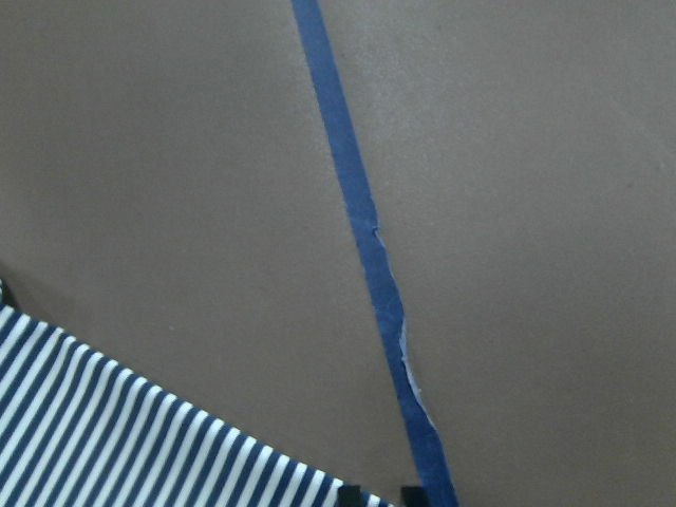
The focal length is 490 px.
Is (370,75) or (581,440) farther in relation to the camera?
(370,75)

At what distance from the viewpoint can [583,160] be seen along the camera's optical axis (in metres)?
0.170

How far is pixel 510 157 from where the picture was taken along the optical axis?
17.3cm

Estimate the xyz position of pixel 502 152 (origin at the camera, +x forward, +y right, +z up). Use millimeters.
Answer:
(173, 58, 35)

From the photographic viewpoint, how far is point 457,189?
6.79 inches

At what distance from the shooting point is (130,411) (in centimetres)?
16.8

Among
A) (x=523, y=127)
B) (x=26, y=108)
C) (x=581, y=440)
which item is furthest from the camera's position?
(x=26, y=108)

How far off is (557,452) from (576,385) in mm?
22

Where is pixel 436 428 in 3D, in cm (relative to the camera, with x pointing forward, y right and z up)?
(15.9, 3.2, -5.7)

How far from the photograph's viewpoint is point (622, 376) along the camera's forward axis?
0.156 metres

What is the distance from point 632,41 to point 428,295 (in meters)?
0.119

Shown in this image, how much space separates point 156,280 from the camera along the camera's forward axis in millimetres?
177

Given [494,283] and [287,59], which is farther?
[287,59]

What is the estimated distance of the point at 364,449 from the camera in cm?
16.0

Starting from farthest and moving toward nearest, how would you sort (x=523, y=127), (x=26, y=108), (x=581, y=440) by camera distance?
(x=26, y=108) > (x=523, y=127) > (x=581, y=440)

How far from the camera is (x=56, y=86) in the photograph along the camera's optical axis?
196mm

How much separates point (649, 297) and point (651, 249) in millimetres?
16

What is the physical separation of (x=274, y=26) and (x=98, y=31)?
0.073m

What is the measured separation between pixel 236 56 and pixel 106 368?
0.412 feet

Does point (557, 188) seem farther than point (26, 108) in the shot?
No

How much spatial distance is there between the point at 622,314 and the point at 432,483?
0.272 ft

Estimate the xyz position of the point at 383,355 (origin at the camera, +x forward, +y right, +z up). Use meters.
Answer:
(0.165, 0.015, -0.035)

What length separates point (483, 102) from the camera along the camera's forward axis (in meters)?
0.177
